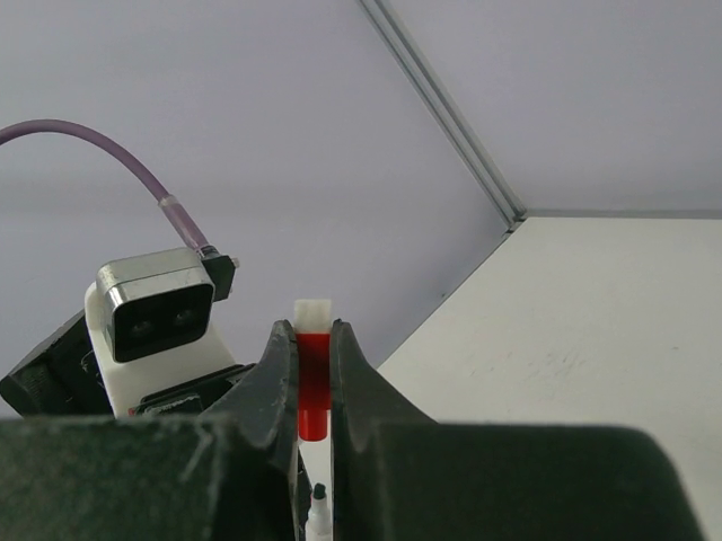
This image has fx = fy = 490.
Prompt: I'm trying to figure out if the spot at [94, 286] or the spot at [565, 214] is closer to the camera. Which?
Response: the spot at [94, 286]

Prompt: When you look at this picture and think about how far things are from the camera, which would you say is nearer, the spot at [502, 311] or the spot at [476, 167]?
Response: the spot at [502, 311]

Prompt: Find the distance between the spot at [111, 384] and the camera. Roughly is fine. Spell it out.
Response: nineteen centimetres

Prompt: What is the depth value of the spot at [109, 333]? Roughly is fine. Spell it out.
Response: eighteen centimetres

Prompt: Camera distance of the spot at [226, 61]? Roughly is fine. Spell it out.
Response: sixty-seven centimetres

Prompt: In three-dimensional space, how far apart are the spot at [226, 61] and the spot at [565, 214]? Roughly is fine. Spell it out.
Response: fifty-five centimetres

